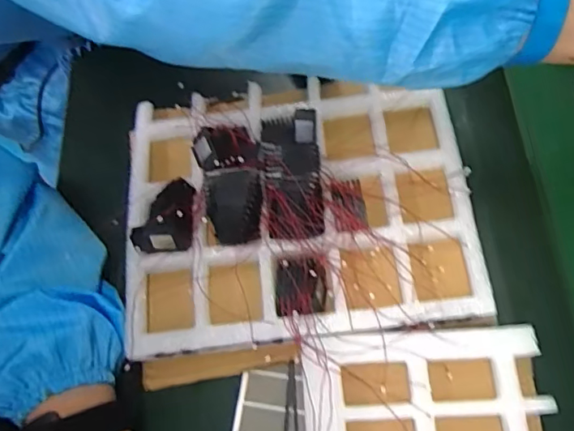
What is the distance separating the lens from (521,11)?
29.0 centimetres

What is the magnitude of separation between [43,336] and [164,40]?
195 millimetres

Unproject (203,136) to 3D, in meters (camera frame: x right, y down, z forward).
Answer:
(-0.065, -0.061, 0.401)

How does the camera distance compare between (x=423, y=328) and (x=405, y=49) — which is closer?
(x=405, y=49)

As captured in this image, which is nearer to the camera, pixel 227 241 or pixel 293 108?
pixel 227 241

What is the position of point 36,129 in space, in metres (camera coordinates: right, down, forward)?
(-0.296, -0.102, 0.613)

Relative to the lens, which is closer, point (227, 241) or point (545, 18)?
point (545, 18)

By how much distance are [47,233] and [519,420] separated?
1.100 feet

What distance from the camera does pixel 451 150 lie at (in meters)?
0.391

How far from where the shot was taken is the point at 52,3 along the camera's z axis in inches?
11.62

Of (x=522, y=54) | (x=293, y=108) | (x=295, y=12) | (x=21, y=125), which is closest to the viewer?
(x=295, y=12)

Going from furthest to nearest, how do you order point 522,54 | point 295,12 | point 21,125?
point 21,125 > point 522,54 > point 295,12

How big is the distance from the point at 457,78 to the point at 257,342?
211 mm

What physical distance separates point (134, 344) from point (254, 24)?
22.2 centimetres

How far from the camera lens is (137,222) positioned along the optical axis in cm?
37.4

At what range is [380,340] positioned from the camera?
13.39 inches

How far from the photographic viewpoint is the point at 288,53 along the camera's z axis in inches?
11.80

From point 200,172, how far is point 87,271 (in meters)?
0.110

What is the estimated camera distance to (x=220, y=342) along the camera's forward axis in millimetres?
352

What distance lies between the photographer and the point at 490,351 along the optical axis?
1.102ft

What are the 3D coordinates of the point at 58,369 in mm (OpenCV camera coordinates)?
(-142, 95, 321)

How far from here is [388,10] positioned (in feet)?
0.913

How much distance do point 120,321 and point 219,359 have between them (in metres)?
0.074
